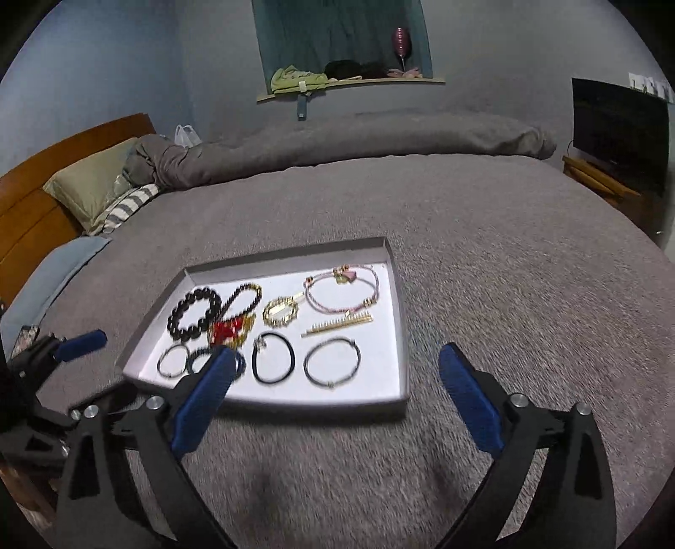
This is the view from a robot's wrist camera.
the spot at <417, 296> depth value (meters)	0.255
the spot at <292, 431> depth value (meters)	0.161
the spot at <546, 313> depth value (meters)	0.190
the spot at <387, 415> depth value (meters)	0.157
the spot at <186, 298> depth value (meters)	0.311
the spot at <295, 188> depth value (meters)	0.602
